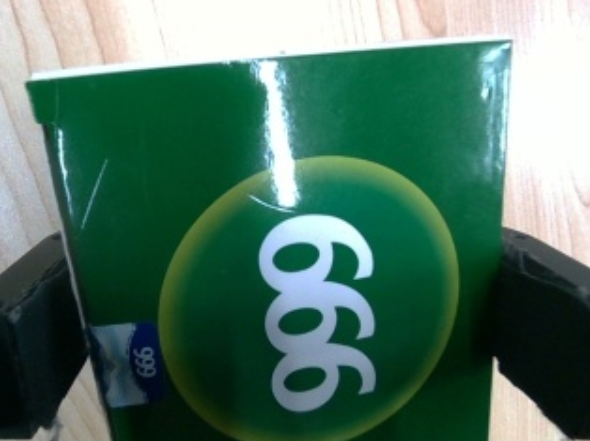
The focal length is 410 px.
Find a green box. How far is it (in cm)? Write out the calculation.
Pixel: (279, 182)
Edges: (66, 242), (498, 242)
Apparent size = 498 - 66 = 432 px
Actual size ≈ 6.6 cm
Depth = focal length · actual size / apparent size = 410 · 6.6 / 432 = 6.3 cm
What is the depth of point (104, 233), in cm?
5.5
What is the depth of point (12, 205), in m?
0.127
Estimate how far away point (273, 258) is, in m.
0.059
